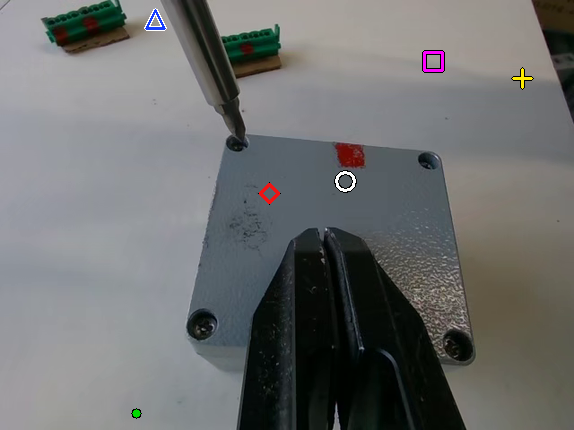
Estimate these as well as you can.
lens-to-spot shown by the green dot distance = 12.8 cm
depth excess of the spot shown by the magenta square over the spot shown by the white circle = 12.6 cm
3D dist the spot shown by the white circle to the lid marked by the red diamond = 2.6 cm
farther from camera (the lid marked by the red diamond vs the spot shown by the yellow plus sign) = the spot shown by the yellow plus sign
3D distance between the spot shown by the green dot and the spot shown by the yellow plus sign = 29.6 cm
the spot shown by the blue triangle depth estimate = 24.4 cm
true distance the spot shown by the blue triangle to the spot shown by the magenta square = 19.5 cm
